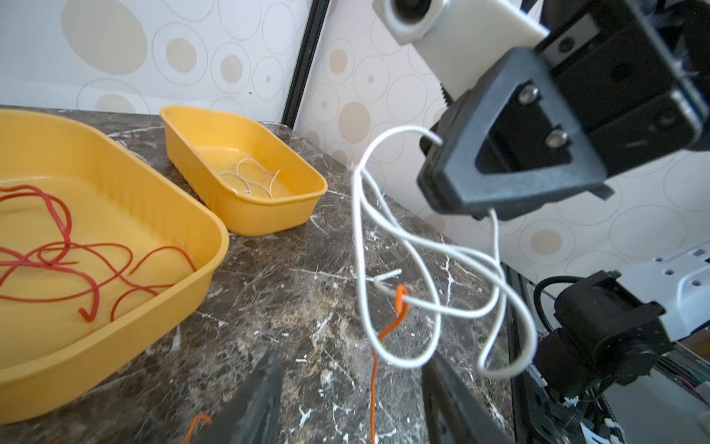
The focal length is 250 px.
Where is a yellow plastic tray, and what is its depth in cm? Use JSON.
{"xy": [210, 139], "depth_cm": 43.1}
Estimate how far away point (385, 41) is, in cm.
62.3
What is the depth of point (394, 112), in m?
0.654
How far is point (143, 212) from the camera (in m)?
0.254
